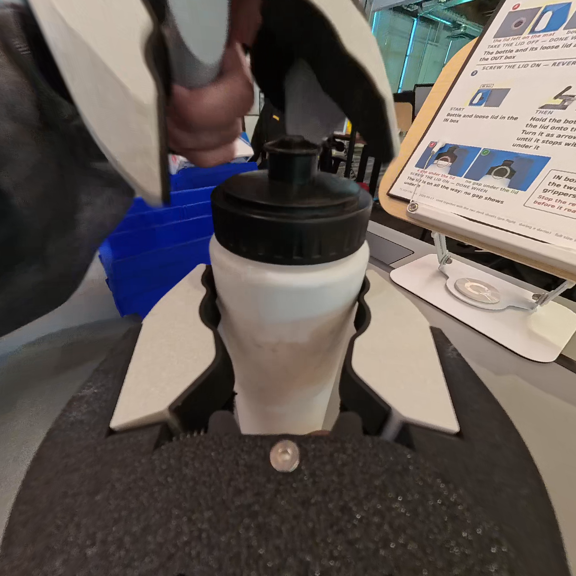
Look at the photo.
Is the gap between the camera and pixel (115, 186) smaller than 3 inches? nope
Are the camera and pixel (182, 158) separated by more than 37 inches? nope
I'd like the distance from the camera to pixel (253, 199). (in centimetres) Approximately 7.8 centimetres.
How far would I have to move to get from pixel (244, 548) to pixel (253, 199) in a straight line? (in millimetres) It comes to 81 millimetres.
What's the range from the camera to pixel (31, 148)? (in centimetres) Around 13.5 centimetres.
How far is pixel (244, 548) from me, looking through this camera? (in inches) The camera is 1.5 inches from pixel (244, 548).
